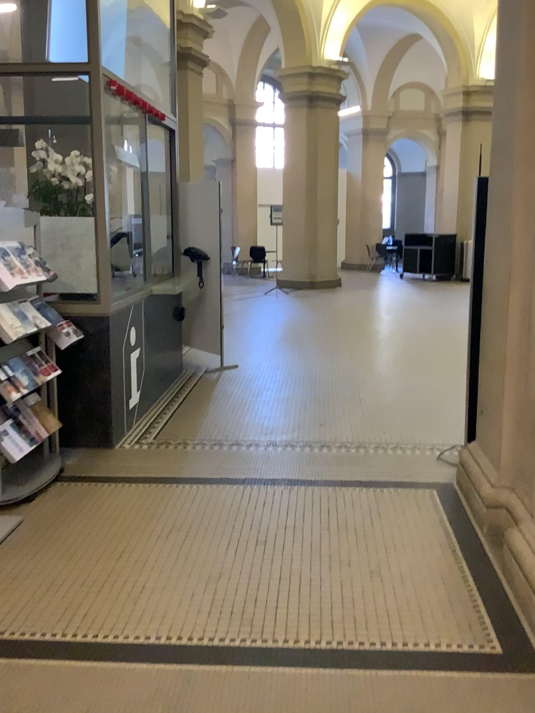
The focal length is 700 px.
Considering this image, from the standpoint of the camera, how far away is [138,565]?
323 cm

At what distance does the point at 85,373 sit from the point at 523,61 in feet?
10.7

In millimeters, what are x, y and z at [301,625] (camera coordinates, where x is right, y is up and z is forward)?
(131, -1043, 2769)

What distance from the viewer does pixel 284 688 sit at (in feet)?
7.84

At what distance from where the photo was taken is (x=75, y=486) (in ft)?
13.6

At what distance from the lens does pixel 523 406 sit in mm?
3005

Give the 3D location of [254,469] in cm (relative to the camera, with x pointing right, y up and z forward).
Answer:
(-8, -71, 443)

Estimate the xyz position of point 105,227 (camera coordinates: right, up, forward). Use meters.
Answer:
(-1.08, 0.86, 4.65)

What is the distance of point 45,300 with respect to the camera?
15.0ft

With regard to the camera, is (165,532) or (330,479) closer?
(165,532)

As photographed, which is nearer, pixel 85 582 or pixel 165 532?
pixel 85 582

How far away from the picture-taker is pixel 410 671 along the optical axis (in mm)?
2468

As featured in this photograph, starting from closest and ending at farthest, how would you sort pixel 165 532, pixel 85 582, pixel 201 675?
pixel 201 675 < pixel 85 582 < pixel 165 532

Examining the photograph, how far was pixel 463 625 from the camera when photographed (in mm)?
2739

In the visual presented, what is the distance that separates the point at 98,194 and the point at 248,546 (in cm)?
249

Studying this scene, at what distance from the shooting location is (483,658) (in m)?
2.54

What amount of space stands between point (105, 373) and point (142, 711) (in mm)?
2758

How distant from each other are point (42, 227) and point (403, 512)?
116 inches

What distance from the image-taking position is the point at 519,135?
3.07m

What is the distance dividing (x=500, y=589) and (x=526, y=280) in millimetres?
1309

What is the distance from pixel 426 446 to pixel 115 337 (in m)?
2.23

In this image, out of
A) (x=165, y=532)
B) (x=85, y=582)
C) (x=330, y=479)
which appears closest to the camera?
(x=85, y=582)
